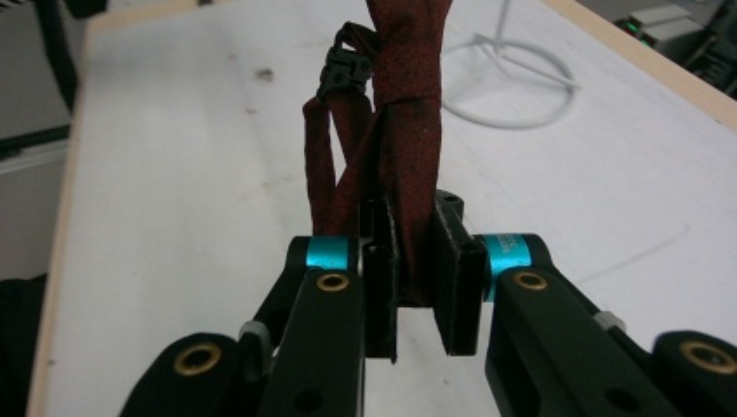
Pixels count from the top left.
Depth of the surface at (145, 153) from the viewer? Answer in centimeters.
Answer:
31.2
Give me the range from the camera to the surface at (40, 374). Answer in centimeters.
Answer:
20.8
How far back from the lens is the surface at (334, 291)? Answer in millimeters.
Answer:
68
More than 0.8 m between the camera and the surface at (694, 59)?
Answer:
Yep
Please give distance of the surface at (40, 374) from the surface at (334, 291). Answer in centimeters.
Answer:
23.7
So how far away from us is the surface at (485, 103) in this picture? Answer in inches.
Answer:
13.2
